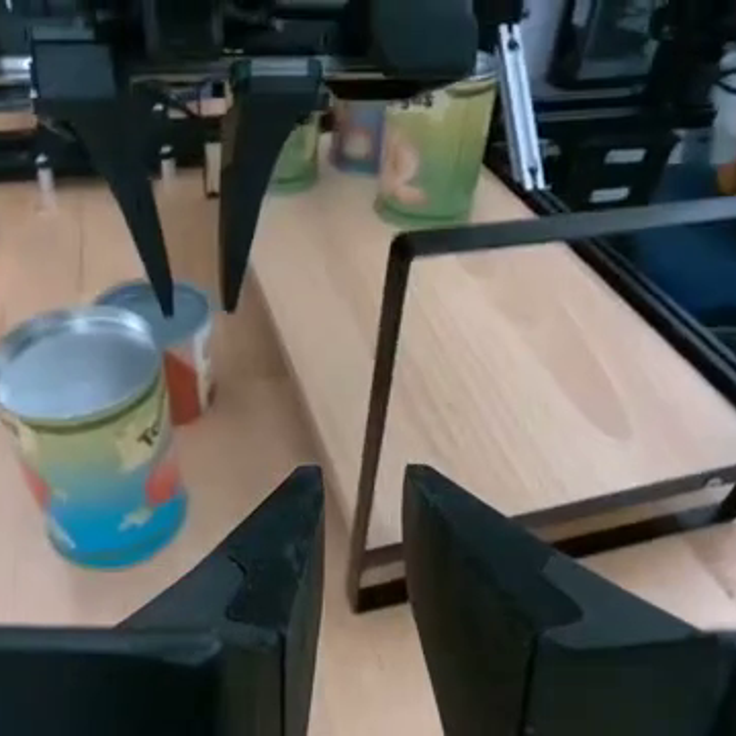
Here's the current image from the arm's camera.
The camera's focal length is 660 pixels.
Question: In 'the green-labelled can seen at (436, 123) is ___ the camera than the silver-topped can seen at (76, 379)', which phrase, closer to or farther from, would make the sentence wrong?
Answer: closer to

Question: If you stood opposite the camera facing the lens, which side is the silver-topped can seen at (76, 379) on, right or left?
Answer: right

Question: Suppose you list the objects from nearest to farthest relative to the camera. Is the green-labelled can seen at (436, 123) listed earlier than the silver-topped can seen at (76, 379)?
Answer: no

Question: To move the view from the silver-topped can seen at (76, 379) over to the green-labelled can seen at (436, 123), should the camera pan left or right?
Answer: right

